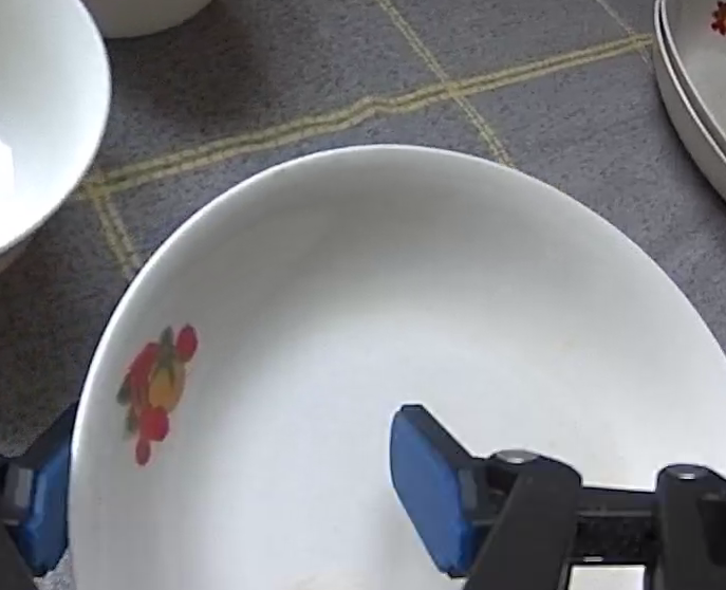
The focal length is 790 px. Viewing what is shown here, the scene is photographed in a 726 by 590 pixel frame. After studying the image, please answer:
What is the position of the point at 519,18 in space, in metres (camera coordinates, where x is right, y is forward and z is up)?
(0.077, 0.355, 0.129)

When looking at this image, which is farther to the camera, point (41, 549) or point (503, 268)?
point (503, 268)

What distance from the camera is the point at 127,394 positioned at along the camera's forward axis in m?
0.14

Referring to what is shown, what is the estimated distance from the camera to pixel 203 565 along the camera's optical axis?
0.474 ft

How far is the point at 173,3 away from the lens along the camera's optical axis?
224 mm

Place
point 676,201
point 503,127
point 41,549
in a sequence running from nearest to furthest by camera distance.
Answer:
point 41,549, point 503,127, point 676,201

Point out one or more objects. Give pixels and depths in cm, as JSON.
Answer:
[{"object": "white flowered plate", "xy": [422, 349], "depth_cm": 18.6}, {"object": "grey checked cloth", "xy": [422, 19], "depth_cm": 32.2}]

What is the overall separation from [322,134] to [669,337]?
0.14 meters

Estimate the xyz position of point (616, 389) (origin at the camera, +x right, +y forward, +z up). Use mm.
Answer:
(66, 196, -25)

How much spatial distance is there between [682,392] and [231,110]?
0.546 ft

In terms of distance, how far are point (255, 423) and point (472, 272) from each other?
66mm

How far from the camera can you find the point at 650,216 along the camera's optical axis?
0.33 m

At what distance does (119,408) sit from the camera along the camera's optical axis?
0.13m

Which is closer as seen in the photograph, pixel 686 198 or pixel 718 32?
pixel 686 198

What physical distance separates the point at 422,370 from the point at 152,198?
100mm

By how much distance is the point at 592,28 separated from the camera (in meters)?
0.38

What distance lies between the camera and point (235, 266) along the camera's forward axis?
158 millimetres

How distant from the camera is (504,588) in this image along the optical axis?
0.08m
